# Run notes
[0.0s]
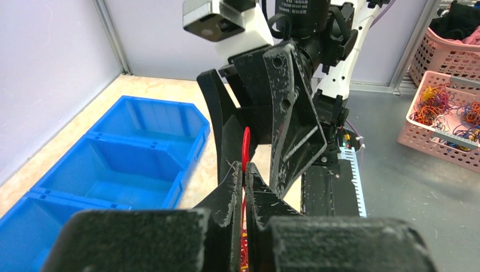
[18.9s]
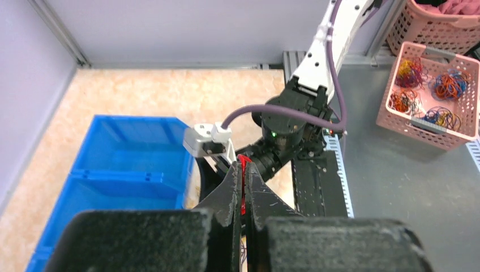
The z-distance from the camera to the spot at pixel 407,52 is 29.2 in.
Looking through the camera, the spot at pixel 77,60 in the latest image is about 33.9 in away.
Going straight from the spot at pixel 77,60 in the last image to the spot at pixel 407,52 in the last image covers 43.2 in.
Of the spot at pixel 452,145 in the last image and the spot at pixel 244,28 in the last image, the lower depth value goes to the spot at pixel 452,145 in the last image.
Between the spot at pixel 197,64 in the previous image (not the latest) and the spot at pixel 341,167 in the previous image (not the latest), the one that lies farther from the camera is the spot at pixel 197,64 in the previous image (not the latest).
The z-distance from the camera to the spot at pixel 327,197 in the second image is 23.1 in.
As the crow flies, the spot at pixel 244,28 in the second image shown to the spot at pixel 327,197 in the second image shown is 21.7 in.
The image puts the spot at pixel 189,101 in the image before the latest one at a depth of 31.9 in.
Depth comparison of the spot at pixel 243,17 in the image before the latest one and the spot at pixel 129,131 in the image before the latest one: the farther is the spot at pixel 129,131 in the image before the latest one.
